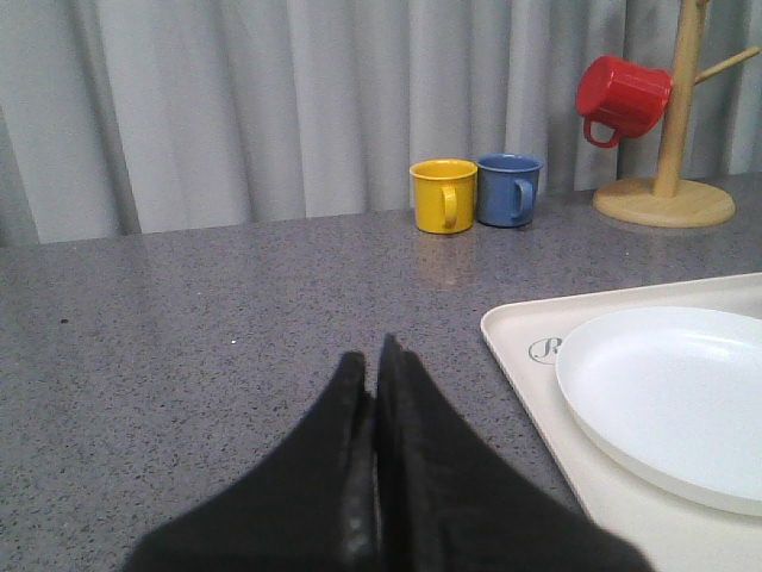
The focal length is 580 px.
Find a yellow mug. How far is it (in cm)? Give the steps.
Location: (445, 181)
Edges: (414, 196), (474, 196)
Span in pixels = 474 - 414 = 60 px
Actual span ≈ 6.6 cm
Depth = focal length × actual span / span in pixels = 580 × 6.6 / 60 = 63.8 cm
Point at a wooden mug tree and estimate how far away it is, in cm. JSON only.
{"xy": [668, 199], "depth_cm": 68.9}
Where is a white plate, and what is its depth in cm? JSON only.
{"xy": [660, 381], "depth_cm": 39.0}
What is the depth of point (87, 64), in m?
0.641
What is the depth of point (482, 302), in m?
0.511
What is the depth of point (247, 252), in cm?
64.4
